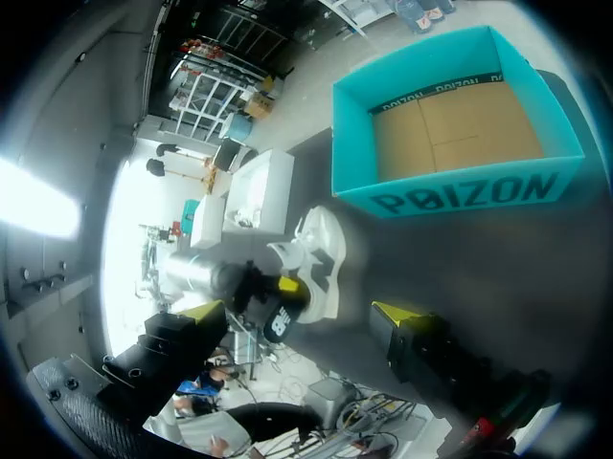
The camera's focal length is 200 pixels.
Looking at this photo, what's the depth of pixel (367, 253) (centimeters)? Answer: about 42.4 centimeters
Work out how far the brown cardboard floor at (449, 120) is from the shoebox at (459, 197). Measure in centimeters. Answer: about 20.3 centimeters
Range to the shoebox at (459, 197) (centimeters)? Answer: about 22.5 centimeters
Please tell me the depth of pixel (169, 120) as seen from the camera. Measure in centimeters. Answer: about 377.5 centimeters
